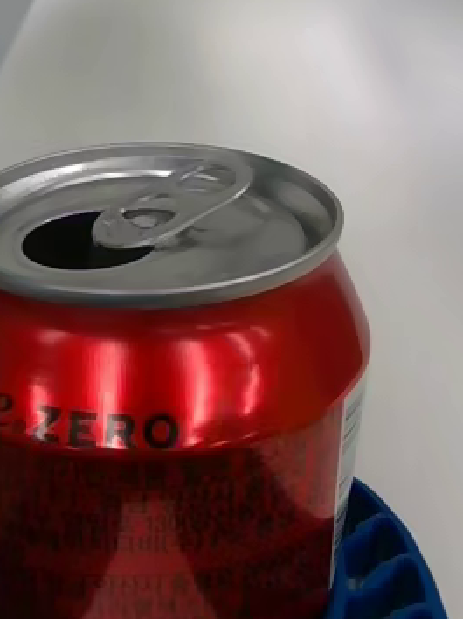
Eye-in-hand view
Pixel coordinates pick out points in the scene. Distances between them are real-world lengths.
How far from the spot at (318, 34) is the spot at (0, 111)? Approximately 241 millimeters.
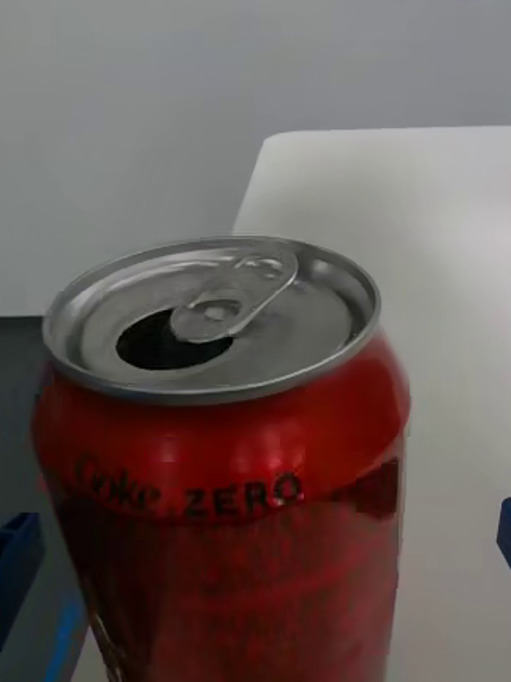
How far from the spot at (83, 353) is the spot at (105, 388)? Approximately 14 millimeters.
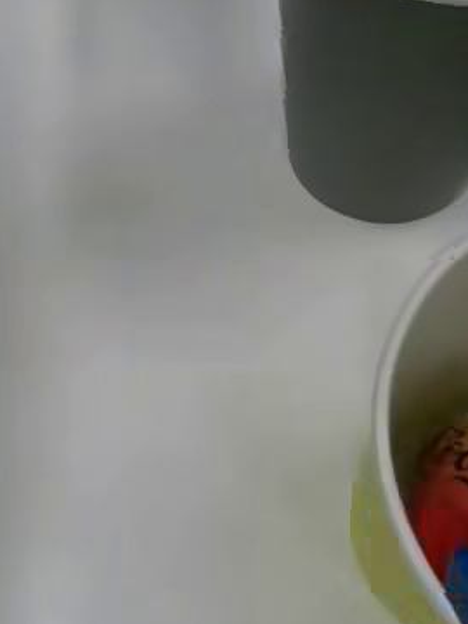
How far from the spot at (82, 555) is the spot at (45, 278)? Approximately 223 millimeters.
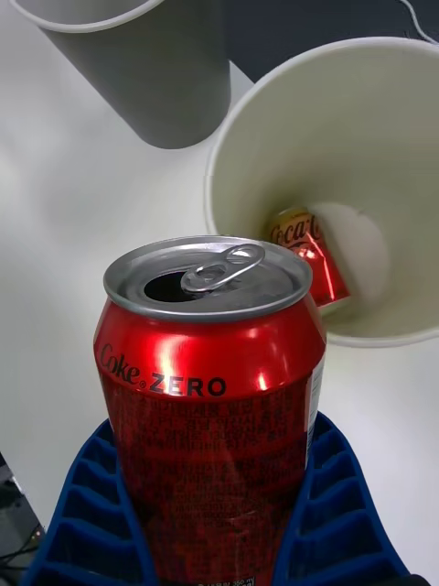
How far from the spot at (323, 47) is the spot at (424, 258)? Approximately 215 millimeters.
